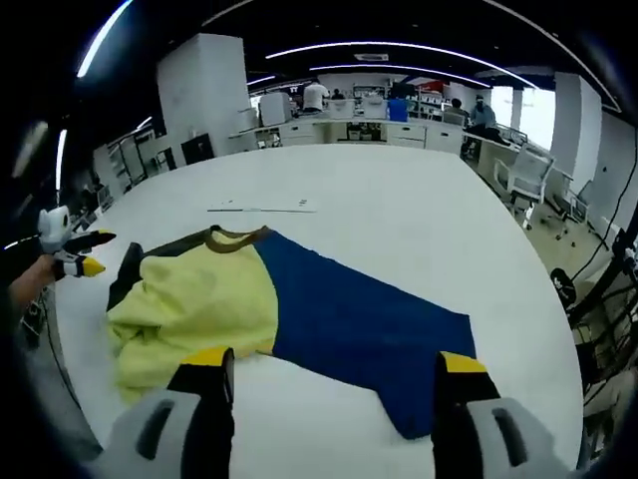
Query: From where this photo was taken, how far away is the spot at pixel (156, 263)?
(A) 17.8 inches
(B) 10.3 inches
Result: (B) 10.3 inches
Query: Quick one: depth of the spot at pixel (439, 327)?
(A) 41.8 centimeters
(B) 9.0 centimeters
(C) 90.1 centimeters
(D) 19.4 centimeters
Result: (D) 19.4 centimeters
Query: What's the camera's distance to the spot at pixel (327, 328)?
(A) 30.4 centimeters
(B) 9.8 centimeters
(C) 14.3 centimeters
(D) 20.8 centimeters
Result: (D) 20.8 centimeters
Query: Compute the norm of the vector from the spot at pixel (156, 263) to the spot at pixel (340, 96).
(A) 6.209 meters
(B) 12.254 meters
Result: (A) 6.209 meters
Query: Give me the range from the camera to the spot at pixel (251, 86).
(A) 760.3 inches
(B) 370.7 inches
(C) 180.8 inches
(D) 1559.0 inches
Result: (C) 180.8 inches
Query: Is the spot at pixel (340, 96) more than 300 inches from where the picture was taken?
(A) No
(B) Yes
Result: (A) No
